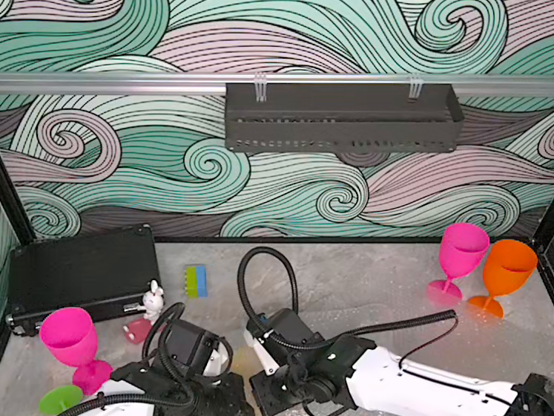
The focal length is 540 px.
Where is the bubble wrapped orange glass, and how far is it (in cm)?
(509, 264), 99.4 cm
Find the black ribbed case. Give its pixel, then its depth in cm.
(109, 270), 119.7 cm
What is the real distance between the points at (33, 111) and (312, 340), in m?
0.724
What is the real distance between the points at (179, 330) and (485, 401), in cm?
37.5
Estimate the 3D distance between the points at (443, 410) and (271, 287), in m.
0.636
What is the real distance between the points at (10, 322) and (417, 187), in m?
0.879
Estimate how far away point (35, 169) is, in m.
1.155
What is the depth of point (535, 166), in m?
1.134
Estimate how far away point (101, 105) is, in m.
1.024
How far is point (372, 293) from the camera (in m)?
1.142
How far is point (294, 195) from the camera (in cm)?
119.6
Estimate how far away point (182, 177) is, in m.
1.165
